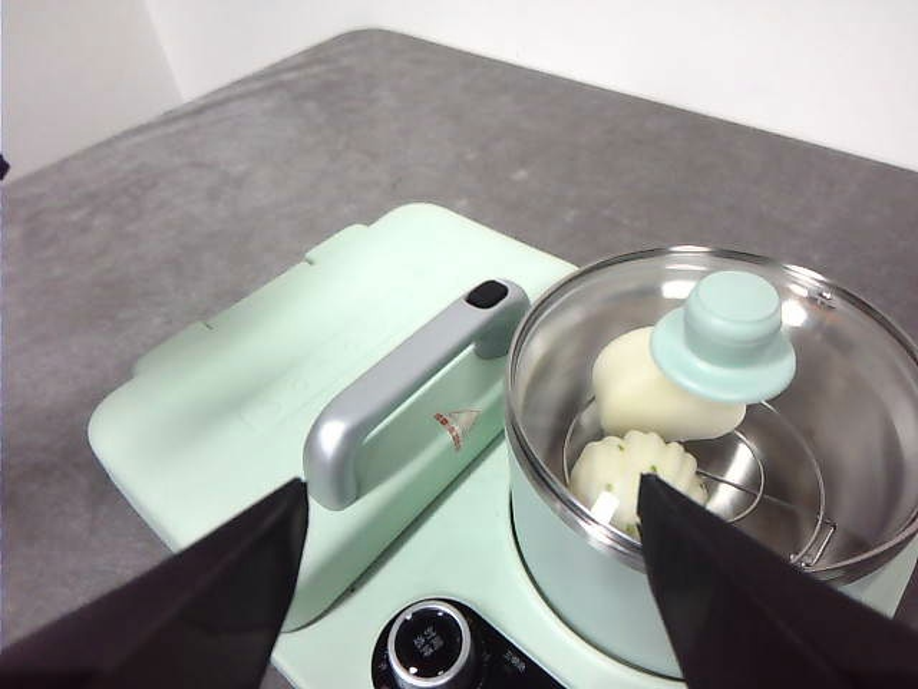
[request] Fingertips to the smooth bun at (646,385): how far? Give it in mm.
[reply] roughly 171mm
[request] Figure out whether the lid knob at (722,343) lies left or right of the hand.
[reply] right
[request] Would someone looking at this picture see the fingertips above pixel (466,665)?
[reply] yes
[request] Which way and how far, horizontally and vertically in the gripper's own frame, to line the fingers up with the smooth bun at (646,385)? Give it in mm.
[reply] 74mm right, 45mm down
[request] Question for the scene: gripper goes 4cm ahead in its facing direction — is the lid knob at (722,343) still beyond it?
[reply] yes
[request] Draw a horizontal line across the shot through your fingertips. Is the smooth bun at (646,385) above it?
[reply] yes
